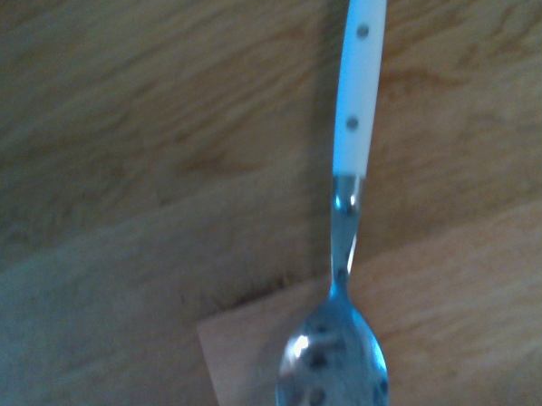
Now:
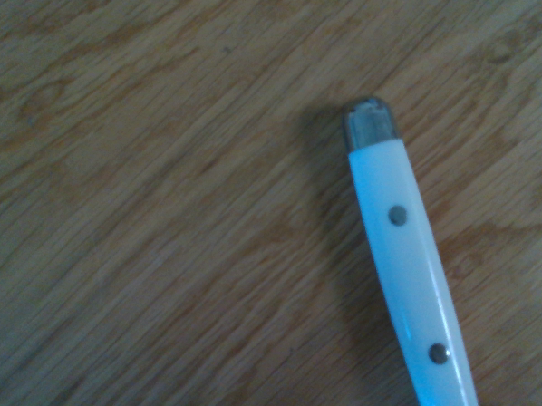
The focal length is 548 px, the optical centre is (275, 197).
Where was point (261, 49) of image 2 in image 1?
out of view
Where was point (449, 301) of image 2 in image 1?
[372, 96]
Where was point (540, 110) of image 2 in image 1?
[489, 5]
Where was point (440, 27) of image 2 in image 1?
out of view
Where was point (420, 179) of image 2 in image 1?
[391, 26]
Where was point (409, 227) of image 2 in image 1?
[367, 41]
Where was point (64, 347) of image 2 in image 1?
[153, 62]
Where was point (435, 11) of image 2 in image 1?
out of view
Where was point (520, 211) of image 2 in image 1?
[448, 67]
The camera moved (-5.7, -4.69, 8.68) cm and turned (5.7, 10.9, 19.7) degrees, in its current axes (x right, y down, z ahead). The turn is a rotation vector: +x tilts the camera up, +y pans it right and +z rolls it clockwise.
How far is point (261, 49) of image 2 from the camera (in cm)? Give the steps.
In image 1: out of view, so can't triangulate
Depth by eye ≈ 15.4 cm
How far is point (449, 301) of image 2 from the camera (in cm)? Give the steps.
In image 1: (372, 96)
Lens distortion: small
With the camera's turn undone = (372, 96) rotated by (-5.7, -10.9, -19.7) degrees = (239, 143)
Disparity in x = 239 − 449 = -210 px
Pixels from centre = 239 − 275 = -36 px
Depth = (focal length × move right − pixels from centre × move ahead) / disparity = (548 × (-5.7) − (-36) × 8.68) / (-210) = (-3123.6 − (-312.48)) / (-210) = -2811.12 / (-210) = 13.4 cm
